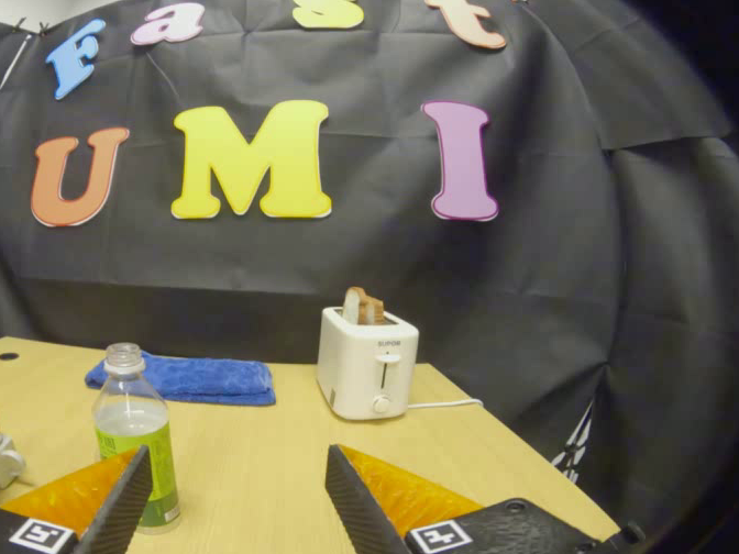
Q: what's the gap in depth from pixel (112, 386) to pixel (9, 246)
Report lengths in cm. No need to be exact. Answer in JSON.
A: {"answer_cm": 43}
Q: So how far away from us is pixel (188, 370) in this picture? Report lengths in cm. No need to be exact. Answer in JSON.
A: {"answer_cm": 58}
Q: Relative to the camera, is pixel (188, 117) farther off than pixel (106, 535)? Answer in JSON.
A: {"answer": true}
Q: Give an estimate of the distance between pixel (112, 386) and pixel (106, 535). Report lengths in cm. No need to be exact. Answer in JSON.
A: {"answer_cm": 19}
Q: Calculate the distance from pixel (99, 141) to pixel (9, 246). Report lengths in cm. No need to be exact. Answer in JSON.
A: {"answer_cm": 48}
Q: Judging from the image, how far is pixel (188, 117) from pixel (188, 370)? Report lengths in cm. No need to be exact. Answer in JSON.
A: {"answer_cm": 69}
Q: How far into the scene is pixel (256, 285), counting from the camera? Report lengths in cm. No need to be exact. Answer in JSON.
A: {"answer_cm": 72}
